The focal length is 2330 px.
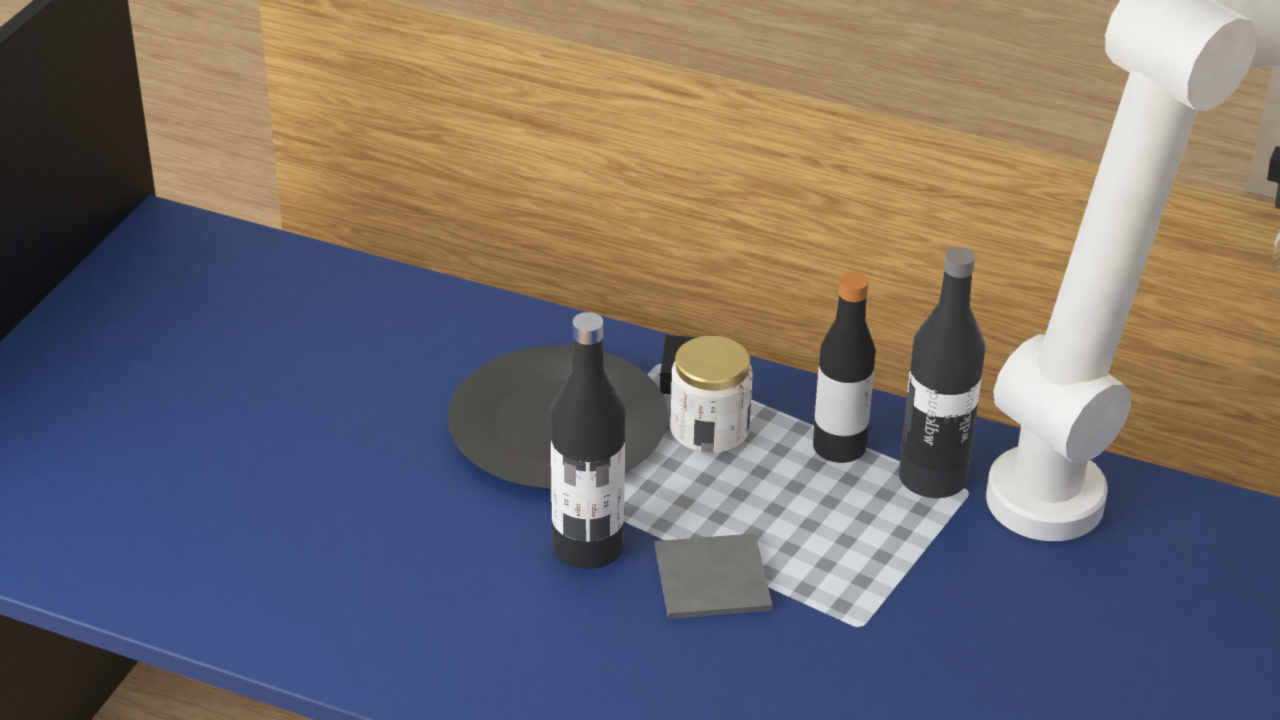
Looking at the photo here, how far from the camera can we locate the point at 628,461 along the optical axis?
256.5 centimetres

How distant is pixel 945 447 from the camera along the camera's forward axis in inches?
98.35

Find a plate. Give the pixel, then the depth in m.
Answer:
(519,412), 2.641 m

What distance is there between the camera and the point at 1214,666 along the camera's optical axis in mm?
2356

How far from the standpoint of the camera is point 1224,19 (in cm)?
217.9

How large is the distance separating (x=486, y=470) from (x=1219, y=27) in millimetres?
910

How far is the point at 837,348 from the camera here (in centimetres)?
249.8

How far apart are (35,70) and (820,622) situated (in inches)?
43.07

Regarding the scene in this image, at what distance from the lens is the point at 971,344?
2.43m

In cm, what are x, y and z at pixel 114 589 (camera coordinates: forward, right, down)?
(242.0, -54.5, 23.8)

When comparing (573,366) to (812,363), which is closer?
(573,366)

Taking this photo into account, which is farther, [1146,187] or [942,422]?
[942,422]

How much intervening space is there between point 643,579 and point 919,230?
28.67 inches

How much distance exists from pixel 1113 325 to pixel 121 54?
4.087ft

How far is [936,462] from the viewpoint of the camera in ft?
8.24

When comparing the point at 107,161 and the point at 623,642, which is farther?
the point at 107,161

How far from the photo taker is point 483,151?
3152 mm

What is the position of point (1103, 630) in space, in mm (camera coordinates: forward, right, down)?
(2393, 476, 278)
